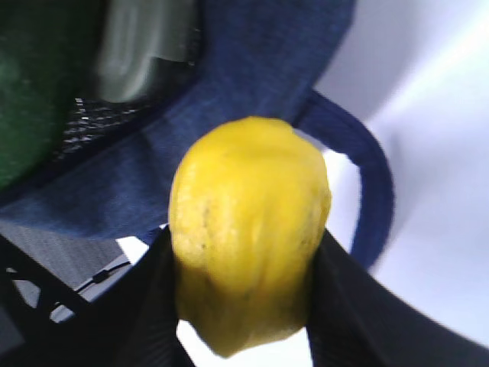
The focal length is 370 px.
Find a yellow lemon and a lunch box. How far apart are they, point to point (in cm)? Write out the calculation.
Yellow lemon: pixel (248, 229), depth ~ 9.3 cm
Lunch box: pixel (137, 46), depth ~ 15.2 cm
Gap in the image plane ~ 7.9 cm
Depth gap = 15.2 - 9.3 = 5.9 cm
Distance = sqrt(gap in the image plane**2 + depth gap**2) = sqrt(7.9**2 + 5.9**2) = 9.9 cm
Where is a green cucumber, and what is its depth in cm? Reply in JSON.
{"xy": [27, 99], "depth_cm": 13.5}
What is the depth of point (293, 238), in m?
0.10
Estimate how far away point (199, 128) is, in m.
0.17
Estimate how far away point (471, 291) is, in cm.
16.2
